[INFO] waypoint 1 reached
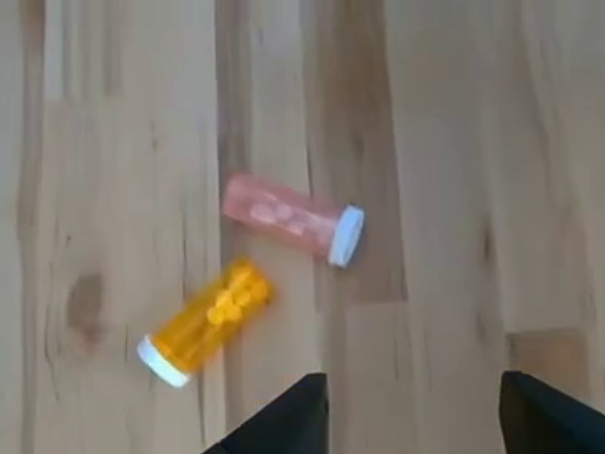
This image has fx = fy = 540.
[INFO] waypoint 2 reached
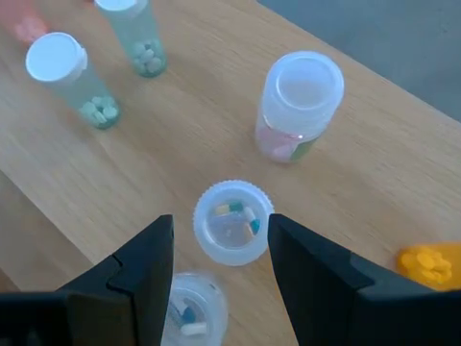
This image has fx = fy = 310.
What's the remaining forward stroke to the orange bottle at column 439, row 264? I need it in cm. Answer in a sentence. The fingertips would draw level with the orange bottle at column 439, row 264 after a forward move of 2.7 centimeters.
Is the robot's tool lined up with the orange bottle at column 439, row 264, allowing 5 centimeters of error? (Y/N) N
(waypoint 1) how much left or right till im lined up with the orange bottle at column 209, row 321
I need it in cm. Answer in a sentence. In the left-right direction, the orange bottle at column 209, row 321 is displaced from the claw by 8.3 centimeters left.
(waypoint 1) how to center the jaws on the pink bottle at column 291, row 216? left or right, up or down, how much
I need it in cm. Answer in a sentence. For the TCP to aim directly at the pink bottle at column 291, row 216, the required in-plane correction is 4.9 centimeters left and 0.4 centimeters up.
